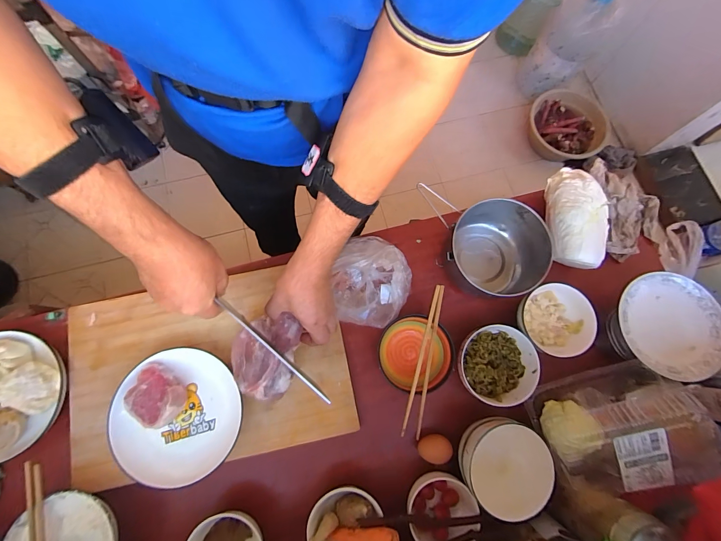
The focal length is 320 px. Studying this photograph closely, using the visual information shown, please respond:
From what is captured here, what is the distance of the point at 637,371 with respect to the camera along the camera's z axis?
51.2 centimetres

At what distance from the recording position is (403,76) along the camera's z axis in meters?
0.277

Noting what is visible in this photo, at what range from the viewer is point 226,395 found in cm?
52.9

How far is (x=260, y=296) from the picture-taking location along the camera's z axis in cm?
58.7

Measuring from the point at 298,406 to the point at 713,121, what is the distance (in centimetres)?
197.1

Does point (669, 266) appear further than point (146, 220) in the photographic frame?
Yes

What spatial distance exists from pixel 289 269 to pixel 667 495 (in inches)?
23.58

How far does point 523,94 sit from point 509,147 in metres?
0.250

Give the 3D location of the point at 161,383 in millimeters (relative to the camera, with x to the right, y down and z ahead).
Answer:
(-312, 176, 506)

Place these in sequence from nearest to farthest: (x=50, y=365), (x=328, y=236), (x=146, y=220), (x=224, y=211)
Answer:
(x=146, y=220)
(x=328, y=236)
(x=50, y=365)
(x=224, y=211)

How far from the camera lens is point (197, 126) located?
39.5cm

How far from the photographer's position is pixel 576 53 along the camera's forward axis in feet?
4.436

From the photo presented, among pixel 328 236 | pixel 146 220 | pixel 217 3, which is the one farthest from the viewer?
pixel 328 236

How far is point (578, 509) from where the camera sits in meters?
0.453

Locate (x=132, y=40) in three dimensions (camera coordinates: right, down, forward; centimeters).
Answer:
(-16.6, -16.7, 23.5)

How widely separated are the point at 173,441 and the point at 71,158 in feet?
1.502

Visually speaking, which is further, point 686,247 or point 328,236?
point 686,247

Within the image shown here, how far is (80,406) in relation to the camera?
1.794ft

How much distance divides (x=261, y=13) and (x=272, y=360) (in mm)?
430

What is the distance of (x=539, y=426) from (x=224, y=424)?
0.497m

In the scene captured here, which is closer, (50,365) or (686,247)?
(50,365)

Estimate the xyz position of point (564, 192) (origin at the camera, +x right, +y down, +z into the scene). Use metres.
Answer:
(0.366, -0.140, 0.577)

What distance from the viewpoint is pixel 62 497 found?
1.593 feet
